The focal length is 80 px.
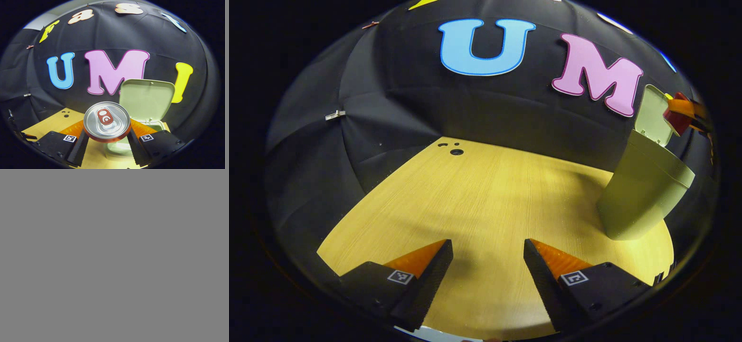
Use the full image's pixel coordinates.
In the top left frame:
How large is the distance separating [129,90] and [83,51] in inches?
14.29

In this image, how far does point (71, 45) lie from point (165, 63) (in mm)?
565

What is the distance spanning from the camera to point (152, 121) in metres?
0.23

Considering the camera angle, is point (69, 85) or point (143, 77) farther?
point (69, 85)

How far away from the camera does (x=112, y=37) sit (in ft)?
1.07

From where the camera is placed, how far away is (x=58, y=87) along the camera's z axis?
51.3cm

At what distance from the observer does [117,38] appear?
0.32 metres

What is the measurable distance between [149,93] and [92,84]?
33.4cm

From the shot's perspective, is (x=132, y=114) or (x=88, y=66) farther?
(x=88, y=66)

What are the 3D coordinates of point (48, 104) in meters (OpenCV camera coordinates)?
(-0.775, 0.274, 0.645)

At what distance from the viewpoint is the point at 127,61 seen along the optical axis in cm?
35.4

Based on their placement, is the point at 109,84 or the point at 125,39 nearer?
the point at 125,39

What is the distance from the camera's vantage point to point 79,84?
0.47 meters

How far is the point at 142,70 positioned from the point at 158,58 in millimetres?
116

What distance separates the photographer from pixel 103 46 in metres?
0.35

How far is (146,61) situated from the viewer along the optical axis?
1.096 feet

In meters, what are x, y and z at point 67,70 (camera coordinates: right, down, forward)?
(-0.309, -0.114, 0.443)
